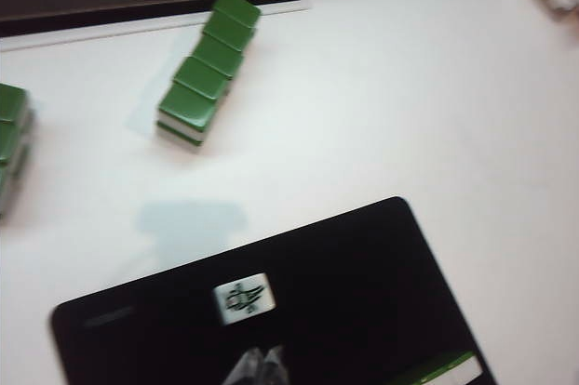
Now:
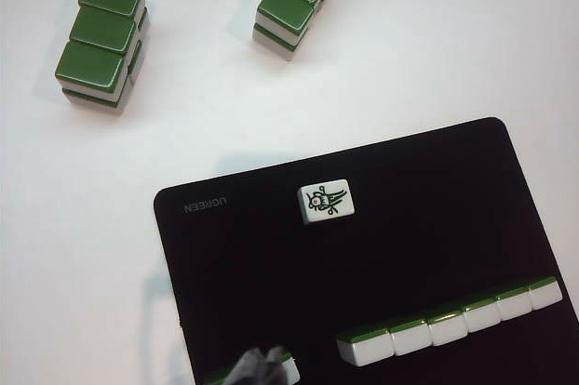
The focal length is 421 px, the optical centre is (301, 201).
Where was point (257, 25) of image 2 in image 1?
[159, 122]
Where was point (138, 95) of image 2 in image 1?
[24, 202]
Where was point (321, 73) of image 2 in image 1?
[230, 165]
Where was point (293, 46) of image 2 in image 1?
[198, 142]
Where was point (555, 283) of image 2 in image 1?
[473, 357]
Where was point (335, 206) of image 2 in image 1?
[254, 304]
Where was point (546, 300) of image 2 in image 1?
[468, 377]
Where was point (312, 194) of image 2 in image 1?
[228, 294]
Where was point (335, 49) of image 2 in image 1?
[242, 140]
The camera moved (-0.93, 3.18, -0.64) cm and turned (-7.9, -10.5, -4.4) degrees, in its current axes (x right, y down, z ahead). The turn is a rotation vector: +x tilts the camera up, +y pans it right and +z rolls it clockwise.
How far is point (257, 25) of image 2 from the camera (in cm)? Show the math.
In image 1: (159, 122)
Lens distortion: small
With the camera's turn undone = (159, 122) rotated by (7.9, 10.5, 4.4) degrees = (246, 57)
Disparity in y = 57 - 25 = 32 px
Pixels from centre = 57 - 201 = -144 px
Depth = (focal length × move down - pixels from centre × move ahead) / disparity = (421 × 3.18 - (-144) × (-0.64)) / 32 = (1338.78 - 92.16) / 32 = 1246.62 / 32 = 39.0 cm
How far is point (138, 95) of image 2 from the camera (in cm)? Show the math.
In image 1: (24, 202)
Lens distortion: small
With the camera's turn undone = (24, 202) rotated by (7.9, 10.5, 4.4) degrees = (124, 129)
Disparity in y = 129 - 95 = 34 px
Pixels from centre = 129 - 201 = -72 px
Depth = (focal length × move down - pixels from centre × move ahead) / disparity = (421 × 3.18 - (-72) × (-0.64)) / 34 = (1338.78 - 46.08) / 34 = 1292.7 / 34 = 38.0 cm
